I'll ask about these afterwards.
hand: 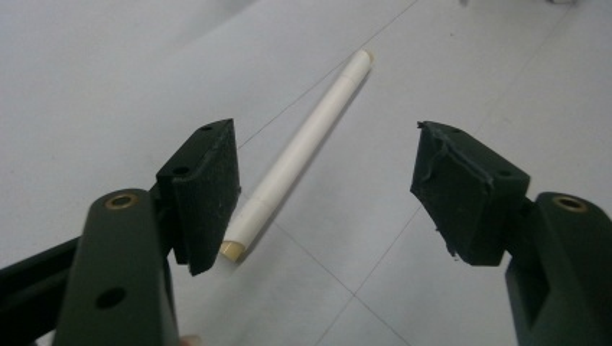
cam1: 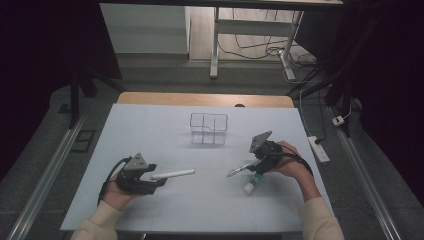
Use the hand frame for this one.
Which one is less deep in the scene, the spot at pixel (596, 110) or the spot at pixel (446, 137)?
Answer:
spot at pixel (446, 137)
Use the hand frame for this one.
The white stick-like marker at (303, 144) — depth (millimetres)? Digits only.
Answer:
165
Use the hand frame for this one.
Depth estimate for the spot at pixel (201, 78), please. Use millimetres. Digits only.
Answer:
189
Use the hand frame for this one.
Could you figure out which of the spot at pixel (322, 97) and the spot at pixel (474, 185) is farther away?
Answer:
spot at pixel (322, 97)
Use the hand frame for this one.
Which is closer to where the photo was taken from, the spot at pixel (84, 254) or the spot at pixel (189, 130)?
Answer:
spot at pixel (84, 254)
